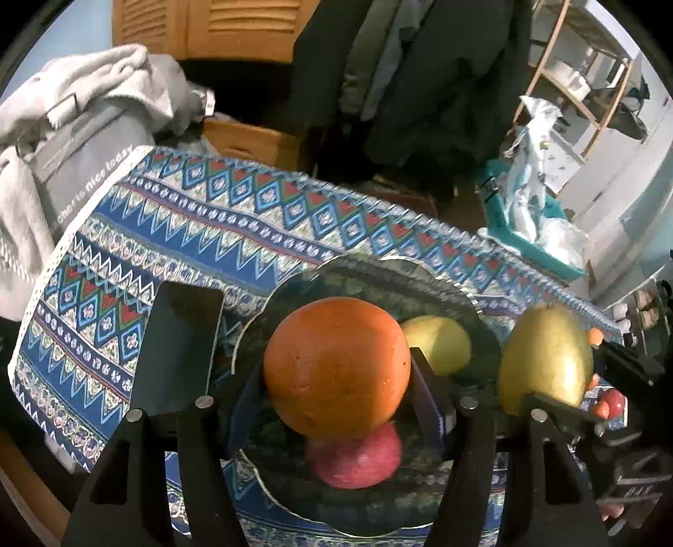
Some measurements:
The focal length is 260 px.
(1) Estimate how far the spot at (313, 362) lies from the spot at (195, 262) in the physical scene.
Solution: 212 millimetres
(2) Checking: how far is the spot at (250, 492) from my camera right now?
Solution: 147 millimetres
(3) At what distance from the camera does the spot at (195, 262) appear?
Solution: 239 millimetres
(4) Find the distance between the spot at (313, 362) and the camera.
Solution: 85 millimetres
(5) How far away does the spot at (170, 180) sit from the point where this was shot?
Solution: 253 millimetres
